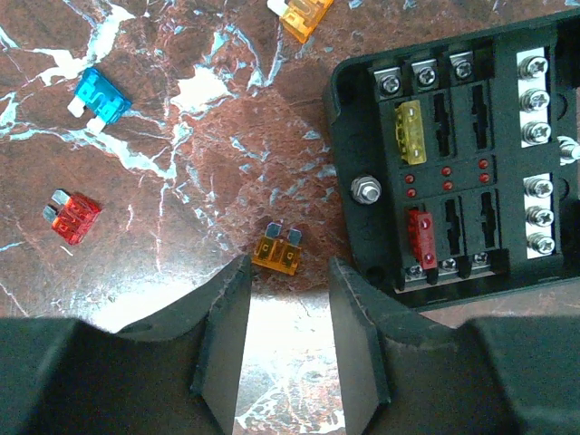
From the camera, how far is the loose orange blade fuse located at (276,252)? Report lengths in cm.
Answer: ~14.8cm
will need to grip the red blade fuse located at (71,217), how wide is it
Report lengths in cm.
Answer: ~1.8cm
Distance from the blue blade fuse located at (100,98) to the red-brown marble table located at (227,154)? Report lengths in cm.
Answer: ~5.1cm
